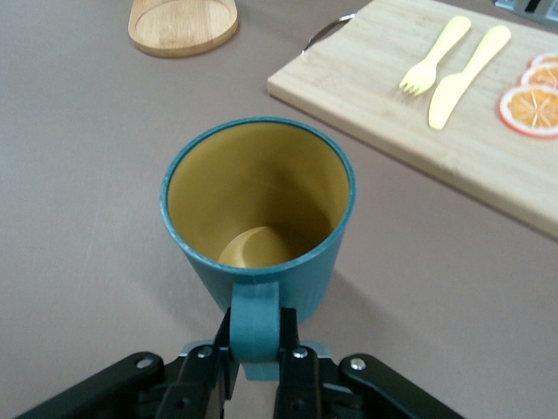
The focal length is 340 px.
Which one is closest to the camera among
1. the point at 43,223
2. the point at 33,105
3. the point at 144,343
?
the point at 144,343

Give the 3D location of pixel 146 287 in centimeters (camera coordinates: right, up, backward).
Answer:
(-9.4, -5.2, -23.4)

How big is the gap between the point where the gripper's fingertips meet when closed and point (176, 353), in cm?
7.5

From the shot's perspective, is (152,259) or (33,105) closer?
(152,259)

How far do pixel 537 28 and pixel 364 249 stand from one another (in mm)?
355

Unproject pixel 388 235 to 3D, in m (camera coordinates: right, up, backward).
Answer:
(0.078, -0.016, -0.247)

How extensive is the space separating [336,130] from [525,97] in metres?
0.162

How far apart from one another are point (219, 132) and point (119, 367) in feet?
0.363

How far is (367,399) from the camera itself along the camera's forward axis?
101mm

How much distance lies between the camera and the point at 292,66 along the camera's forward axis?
341mm

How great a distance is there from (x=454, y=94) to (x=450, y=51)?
0.073 metres

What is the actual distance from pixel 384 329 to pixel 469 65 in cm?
26.8

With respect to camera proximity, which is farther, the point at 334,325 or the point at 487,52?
the point at 487,52

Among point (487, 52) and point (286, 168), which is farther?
point (487, 52)

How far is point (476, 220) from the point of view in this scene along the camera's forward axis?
0.250m

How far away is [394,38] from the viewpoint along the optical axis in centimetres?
36.1

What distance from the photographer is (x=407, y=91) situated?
0.310 meters

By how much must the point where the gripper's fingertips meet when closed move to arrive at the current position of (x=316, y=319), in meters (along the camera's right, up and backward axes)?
(0.032, -0.006, -0.051)

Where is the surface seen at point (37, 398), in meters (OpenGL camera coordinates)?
(-0.144, -0.109, -0.198)

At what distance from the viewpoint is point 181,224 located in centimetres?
16.1

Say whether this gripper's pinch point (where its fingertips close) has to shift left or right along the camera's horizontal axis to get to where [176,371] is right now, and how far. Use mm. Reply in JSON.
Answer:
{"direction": "left", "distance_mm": 26}

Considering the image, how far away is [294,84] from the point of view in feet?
1.069

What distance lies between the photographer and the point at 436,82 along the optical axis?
0.313 metres

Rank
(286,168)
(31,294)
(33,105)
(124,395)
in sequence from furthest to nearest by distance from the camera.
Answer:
(33,105), (31,294), (286,168), (124,395)

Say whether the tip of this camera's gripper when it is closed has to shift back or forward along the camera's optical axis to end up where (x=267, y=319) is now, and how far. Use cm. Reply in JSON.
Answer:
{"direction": "back", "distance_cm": 3.8}

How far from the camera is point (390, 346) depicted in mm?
204

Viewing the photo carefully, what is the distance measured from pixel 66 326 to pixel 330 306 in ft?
0.571
